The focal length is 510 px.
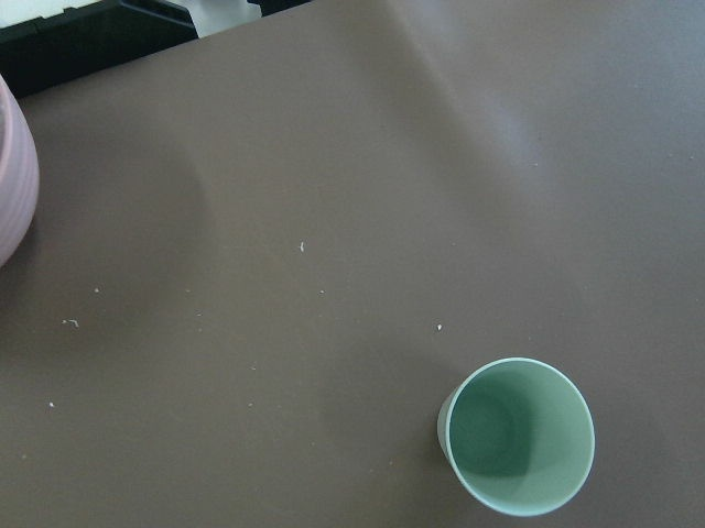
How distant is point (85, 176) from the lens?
0.35 metres

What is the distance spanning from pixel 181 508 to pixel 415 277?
0.657ft

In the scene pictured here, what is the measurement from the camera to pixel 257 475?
0.31m

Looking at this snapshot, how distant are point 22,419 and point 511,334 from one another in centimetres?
30.8

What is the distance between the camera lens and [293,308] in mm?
333

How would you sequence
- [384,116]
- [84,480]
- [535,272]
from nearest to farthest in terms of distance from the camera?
[84,480]
[535,272]
[384,116]

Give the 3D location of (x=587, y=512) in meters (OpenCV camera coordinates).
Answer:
(0.141, 0.147, 0.306)

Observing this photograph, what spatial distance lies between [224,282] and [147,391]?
8.2cm

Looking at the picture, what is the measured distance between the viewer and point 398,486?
12.08 inches

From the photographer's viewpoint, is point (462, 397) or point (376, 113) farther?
point (376, 113)

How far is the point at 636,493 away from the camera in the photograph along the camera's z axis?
0.31m

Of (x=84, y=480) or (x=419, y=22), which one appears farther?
(x=419, y=22)

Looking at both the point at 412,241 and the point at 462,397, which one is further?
the point at 412,241

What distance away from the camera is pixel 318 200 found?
0.35 metres

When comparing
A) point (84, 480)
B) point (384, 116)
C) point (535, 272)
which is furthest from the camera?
point (384, 116)

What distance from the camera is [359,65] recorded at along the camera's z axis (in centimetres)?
38.1

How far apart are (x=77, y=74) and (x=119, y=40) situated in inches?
1.56

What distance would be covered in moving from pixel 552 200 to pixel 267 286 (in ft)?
0.67

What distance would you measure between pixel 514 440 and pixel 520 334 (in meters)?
0.07

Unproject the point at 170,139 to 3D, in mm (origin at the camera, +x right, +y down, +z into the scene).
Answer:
(-129, -90, 361)

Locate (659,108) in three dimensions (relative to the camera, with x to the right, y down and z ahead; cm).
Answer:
(22.7, -11.8, 37.9)

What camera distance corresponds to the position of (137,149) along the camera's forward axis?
35.9 centimetres

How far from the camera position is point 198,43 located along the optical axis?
1.255 feet
